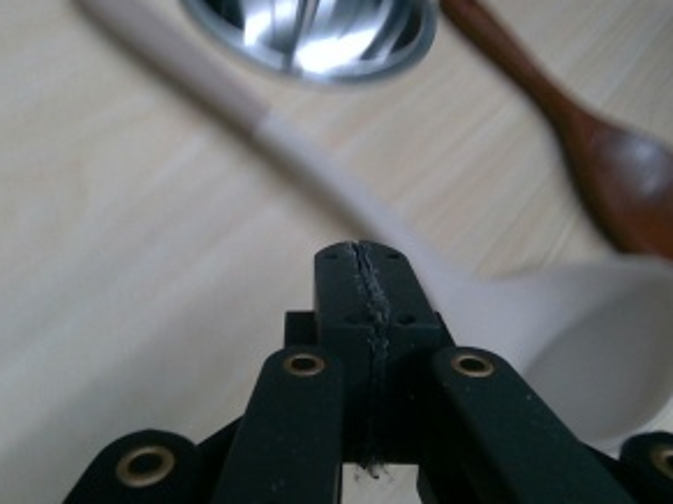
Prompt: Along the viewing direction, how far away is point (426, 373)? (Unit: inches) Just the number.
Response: 3.0

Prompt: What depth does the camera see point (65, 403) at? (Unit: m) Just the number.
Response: 0.154

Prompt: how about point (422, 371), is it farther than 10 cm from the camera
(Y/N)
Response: N

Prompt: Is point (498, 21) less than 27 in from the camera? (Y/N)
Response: Y

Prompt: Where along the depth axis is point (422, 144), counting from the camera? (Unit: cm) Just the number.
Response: 24.6

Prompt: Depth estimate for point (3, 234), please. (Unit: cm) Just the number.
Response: 17.3

